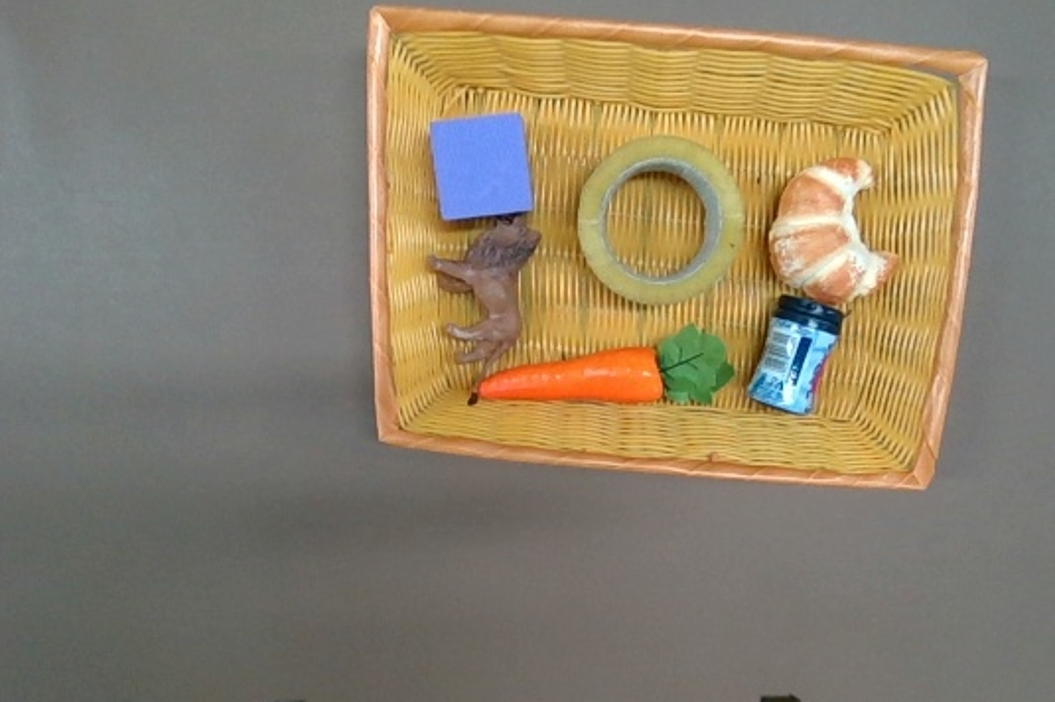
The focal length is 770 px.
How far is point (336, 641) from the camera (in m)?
0.625
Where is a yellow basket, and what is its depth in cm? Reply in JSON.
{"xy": [773, 103], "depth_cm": 52.2}
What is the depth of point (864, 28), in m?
0.531
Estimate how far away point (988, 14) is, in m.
0.527
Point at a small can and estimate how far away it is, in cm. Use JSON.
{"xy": [805, 326], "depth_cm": 53.1}
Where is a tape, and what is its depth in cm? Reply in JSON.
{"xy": [651, 154], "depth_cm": 50.3}
